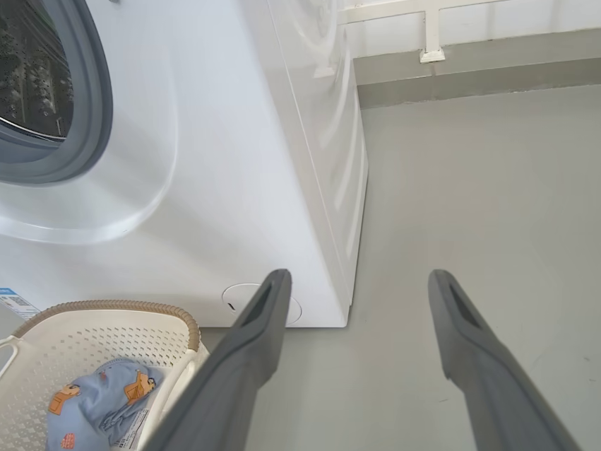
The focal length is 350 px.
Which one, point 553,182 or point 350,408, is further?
point 553,182

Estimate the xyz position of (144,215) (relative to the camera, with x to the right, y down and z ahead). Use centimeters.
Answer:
(-16.4, -1.1, 38.8)

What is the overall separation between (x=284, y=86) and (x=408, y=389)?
14.42 inches

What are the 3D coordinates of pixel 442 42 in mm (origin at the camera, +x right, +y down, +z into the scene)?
(426, -556, 989)

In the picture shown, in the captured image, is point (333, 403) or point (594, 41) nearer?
point (333, 403)

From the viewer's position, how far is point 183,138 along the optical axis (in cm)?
29.8

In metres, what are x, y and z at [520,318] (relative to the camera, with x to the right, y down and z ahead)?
(0.293, 0.125, 0.427)

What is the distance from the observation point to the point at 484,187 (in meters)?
0.62

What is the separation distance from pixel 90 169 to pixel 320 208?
236 millimetres

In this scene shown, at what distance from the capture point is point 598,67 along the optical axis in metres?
0.76

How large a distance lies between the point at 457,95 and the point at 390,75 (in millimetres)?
188

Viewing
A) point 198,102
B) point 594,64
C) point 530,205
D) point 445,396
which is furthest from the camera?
point 594,64

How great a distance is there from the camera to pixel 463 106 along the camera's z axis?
85.2 cm

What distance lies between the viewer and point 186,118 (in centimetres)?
28.5

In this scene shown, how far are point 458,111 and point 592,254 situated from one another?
0.51 metres

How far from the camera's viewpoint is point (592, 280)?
0.43 meters

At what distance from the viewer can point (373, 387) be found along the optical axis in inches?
16.65

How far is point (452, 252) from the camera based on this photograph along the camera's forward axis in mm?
536

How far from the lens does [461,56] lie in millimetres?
921

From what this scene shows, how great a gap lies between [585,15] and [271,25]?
3.677 ft

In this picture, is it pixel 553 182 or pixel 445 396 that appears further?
pixel 553 182

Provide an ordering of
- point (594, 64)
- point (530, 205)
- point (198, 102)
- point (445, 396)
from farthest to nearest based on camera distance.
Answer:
point (594, 64) → point (530, 205) → point (445, 396) → point (198, 102)

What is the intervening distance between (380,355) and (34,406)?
457 mm
